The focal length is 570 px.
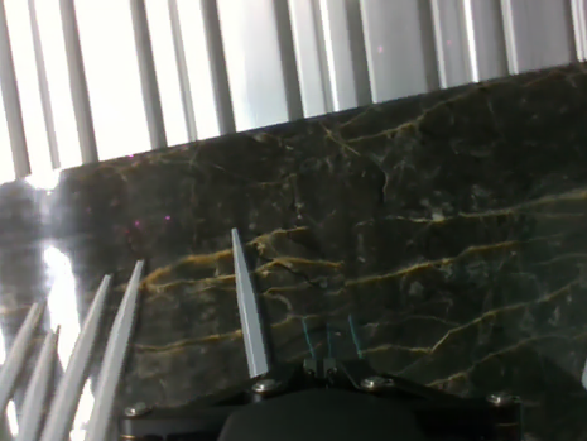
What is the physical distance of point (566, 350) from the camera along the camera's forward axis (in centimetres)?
31.9

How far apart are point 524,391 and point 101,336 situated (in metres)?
0.245

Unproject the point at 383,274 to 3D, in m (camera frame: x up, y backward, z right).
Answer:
(-0.031, -0.325, 0.051)

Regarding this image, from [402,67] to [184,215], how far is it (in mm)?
149

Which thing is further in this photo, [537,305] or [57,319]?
[57,319]

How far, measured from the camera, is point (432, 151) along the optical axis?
31.8cm

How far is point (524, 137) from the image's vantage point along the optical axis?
31.3 cm

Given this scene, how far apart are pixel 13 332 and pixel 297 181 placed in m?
0.186

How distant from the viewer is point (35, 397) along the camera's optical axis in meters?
0.344

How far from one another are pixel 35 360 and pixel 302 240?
16.9 cm

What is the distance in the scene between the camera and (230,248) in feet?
1.085

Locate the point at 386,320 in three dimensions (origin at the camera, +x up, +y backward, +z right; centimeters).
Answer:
(-5.7, -32.6, 5.4)

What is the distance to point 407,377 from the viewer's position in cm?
32.7

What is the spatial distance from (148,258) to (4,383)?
11.2 centimetres

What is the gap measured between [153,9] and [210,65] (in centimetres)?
4.4

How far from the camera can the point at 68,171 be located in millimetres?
335

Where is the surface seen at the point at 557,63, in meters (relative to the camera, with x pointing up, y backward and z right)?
(0.088, -0.311, 0.148)

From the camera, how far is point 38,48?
0.333 m

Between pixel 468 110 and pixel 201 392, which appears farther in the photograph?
pixel 201 392

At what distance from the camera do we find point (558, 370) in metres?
0.320
